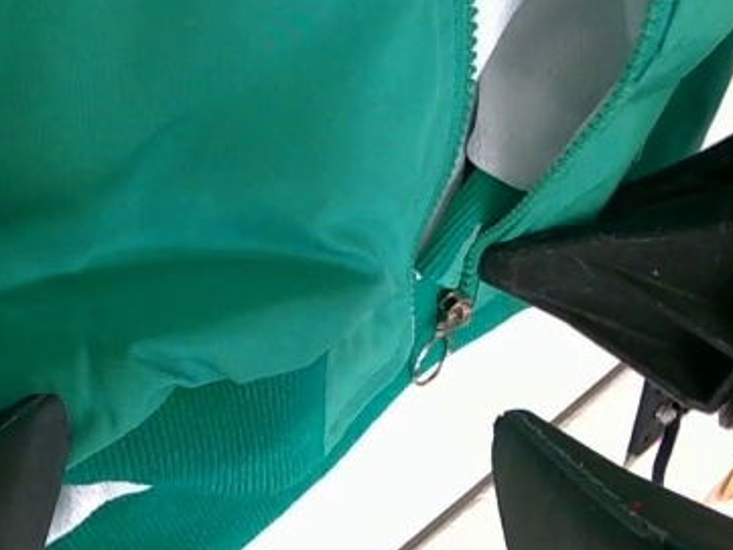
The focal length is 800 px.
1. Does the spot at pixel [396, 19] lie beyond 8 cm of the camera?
Yep.
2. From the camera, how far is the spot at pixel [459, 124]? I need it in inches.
About 7.5 in.
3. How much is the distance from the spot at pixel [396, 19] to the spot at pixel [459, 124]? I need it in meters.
About 0.036 m.
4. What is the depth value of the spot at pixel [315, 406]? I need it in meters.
About 0.194 m.
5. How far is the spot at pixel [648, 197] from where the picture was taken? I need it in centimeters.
About 23.7 cm.
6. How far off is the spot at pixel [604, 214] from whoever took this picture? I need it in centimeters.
About 24.5 cm.
